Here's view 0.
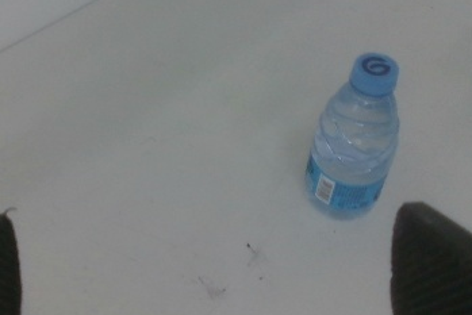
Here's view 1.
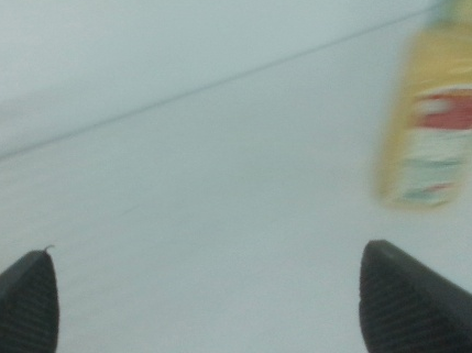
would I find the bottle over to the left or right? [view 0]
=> right
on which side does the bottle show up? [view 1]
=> right
